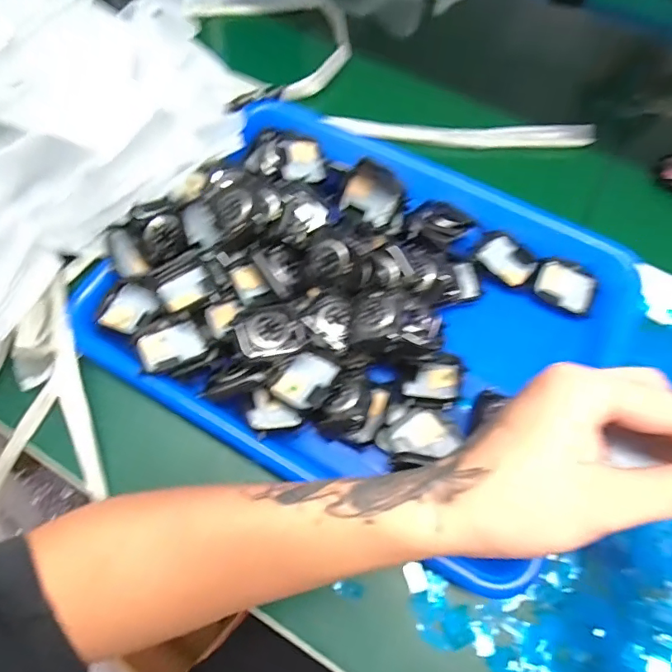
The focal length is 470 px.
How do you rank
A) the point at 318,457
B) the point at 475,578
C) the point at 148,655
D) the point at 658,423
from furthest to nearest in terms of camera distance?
the point at 148,655
the point at 318,457
the point at 475,578
the point at 658,423

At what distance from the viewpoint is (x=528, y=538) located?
0.630ft

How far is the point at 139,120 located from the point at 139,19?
0.056 m

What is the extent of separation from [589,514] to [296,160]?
306 millimetres

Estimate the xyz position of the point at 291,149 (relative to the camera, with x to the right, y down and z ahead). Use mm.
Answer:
(-35, -145, 369)

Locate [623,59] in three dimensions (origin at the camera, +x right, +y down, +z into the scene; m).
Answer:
(0.535, -0.513, 0.882)

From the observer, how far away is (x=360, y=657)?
26.6 cm

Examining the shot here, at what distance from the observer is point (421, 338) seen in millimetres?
296

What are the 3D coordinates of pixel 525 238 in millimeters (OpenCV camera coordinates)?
(141, -73, 354)

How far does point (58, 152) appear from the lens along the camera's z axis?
0.278 metres

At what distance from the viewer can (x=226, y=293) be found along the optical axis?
1.063ft

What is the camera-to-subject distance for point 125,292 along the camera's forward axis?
1.080ft

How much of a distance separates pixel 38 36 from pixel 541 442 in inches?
12.18

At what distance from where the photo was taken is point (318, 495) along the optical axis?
0.218m

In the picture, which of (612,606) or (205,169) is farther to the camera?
(205,169)

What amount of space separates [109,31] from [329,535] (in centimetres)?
29.5

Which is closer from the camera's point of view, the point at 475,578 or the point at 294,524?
the point at 294,524

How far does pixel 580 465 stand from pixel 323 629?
0.177m

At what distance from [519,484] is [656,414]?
6.1cm

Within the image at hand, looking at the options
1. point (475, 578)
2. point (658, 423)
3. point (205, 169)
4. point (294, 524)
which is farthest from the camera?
point (205, 169)

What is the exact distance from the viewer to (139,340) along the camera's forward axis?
1.007ft

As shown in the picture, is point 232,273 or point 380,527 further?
point 232,273

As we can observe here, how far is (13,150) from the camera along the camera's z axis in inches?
10.27
